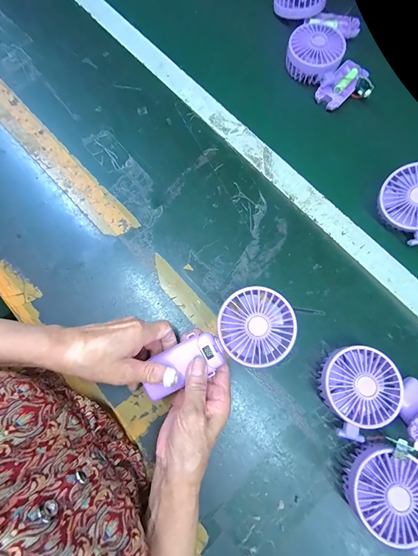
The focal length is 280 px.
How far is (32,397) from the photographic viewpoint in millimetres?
240

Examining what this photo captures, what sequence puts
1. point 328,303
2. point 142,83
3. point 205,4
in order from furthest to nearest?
point 205,4 > point 142,83 > point 328,303

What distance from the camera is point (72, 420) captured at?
26.4 cm

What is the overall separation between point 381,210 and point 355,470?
32.5 cm

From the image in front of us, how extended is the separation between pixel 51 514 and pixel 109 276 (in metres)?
0.260

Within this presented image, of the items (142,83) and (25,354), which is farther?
(142,83)

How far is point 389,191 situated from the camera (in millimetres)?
385

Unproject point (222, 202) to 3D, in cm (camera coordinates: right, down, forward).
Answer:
(2.1, -11.4, 42.4)

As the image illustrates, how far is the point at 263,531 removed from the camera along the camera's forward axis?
0.317 m

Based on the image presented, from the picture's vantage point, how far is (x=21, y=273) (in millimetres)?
394

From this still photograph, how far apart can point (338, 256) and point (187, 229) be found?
21.9 centimetres

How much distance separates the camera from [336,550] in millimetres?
313

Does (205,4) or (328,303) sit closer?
(328,303)

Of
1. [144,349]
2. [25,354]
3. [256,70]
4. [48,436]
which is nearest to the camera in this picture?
[48,436]

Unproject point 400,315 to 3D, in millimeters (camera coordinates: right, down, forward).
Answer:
(256, 50, 376)

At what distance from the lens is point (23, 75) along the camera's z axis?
19.33 inches

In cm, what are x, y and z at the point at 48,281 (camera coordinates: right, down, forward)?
(-22.3, 0.5, 39.1)

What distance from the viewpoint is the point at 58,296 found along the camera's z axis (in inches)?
15.15

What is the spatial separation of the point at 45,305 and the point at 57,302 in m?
0.017

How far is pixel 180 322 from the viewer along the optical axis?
37.6cm

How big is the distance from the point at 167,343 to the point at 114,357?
7.1 centimetres

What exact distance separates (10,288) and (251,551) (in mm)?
437

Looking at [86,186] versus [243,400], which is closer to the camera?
[243,400]
